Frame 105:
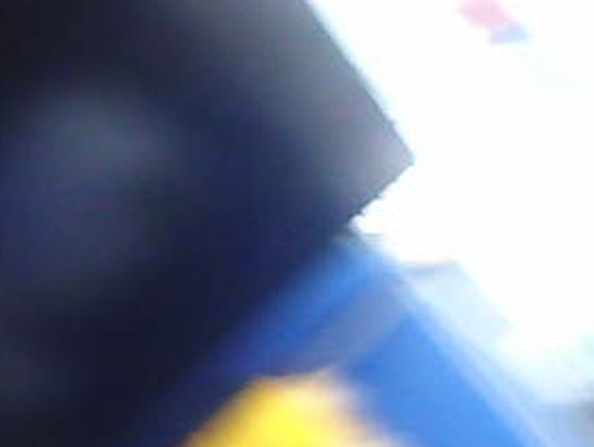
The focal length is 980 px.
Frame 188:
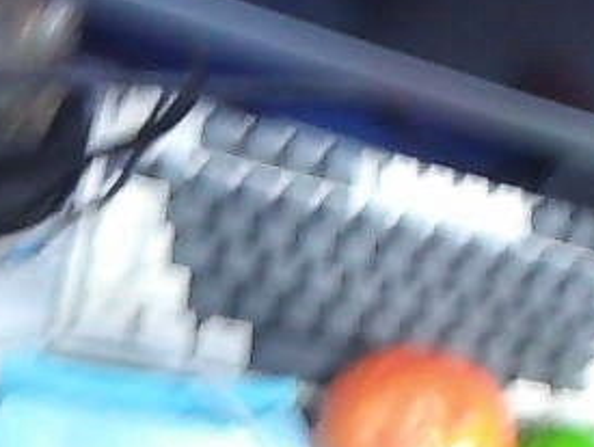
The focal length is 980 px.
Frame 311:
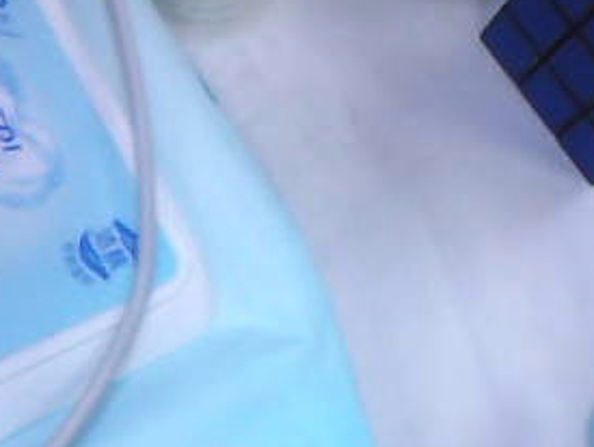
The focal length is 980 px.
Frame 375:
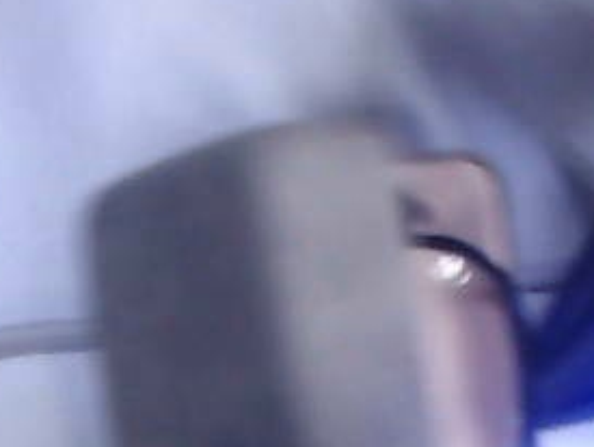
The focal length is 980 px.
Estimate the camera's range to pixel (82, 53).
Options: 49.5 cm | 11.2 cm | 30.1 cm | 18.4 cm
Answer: 18.4 cm
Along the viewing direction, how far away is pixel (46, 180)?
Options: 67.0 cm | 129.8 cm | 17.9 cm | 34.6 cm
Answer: 17.9 cm
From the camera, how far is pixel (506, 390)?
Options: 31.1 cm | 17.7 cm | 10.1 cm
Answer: 17.7 cm
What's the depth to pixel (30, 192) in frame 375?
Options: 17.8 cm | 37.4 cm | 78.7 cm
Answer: 17.8 cm
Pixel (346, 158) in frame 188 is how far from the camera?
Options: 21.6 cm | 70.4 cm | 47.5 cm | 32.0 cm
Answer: 47.5 cm
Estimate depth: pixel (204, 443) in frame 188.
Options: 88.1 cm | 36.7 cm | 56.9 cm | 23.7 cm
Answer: 36.7 cm
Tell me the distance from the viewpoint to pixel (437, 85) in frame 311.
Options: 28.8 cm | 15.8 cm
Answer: 28.8 cm
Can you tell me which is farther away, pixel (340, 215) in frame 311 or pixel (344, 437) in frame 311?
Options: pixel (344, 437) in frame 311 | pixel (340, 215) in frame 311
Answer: pixel (340, 215) in frame 311
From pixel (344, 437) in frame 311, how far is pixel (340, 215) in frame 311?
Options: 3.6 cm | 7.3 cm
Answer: 7.3 cm
